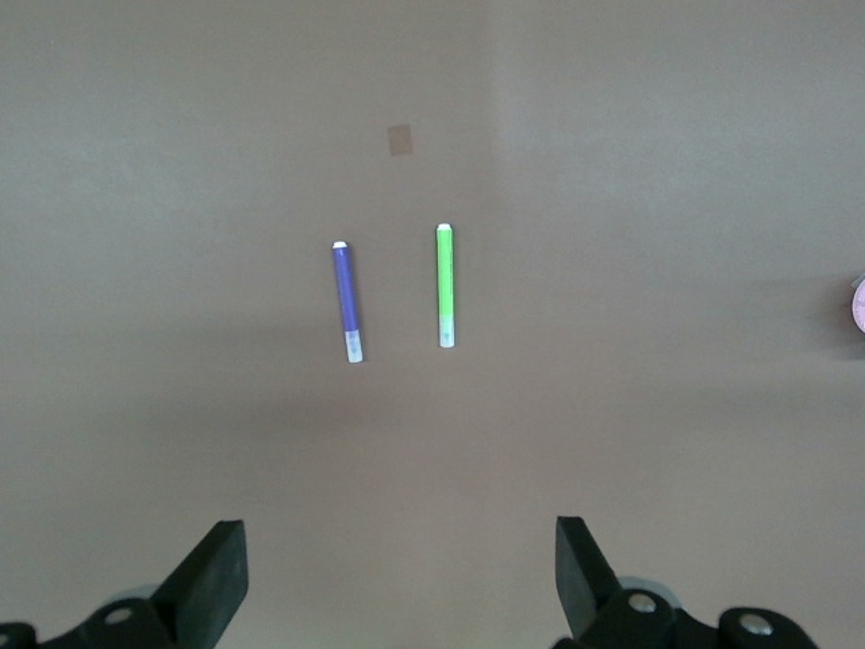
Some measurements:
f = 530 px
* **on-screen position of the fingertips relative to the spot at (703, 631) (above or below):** Above.
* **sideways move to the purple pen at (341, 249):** Left by 9 centimeters.
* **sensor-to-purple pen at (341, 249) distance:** 56 centimeters.
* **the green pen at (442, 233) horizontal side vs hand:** Right.
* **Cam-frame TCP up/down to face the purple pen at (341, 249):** Up.
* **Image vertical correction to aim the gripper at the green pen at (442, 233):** Up.
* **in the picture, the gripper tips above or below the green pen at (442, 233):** Below.
